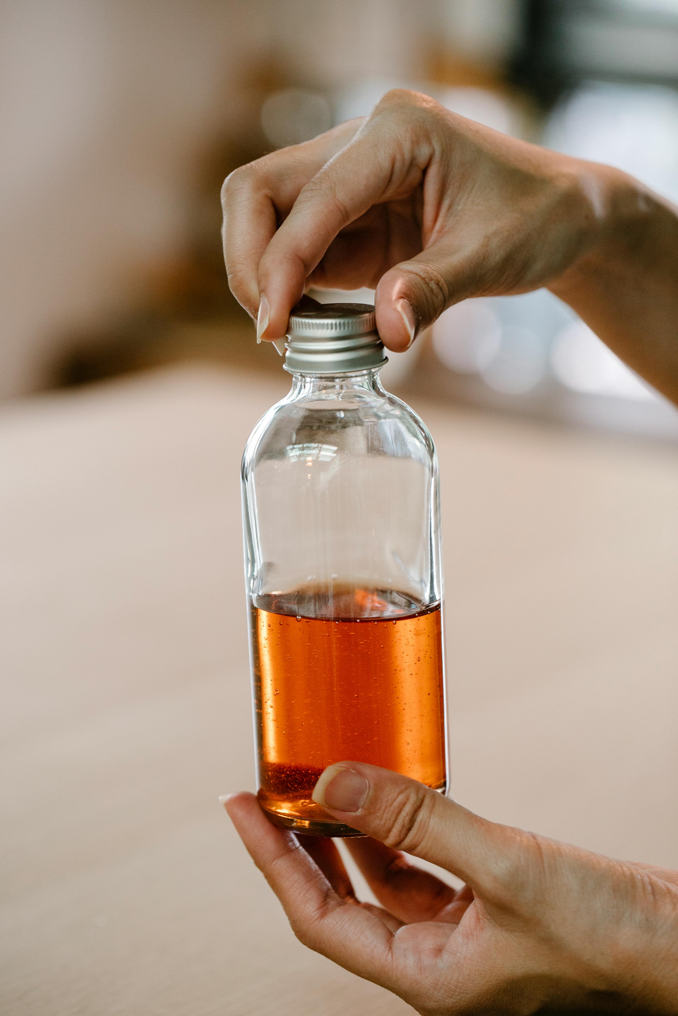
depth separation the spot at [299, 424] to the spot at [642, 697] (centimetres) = 13
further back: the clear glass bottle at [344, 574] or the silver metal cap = clear glass bottle
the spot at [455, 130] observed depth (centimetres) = 47
